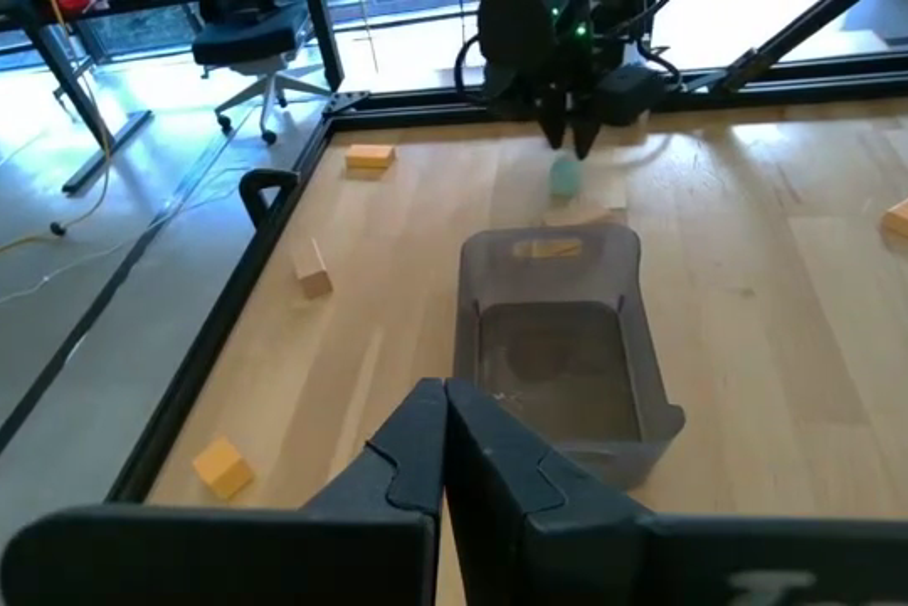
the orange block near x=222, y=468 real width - 4 centimetres.
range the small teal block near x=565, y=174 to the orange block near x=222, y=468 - 48 centimetres.
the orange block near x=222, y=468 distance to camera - 42 centimetres.
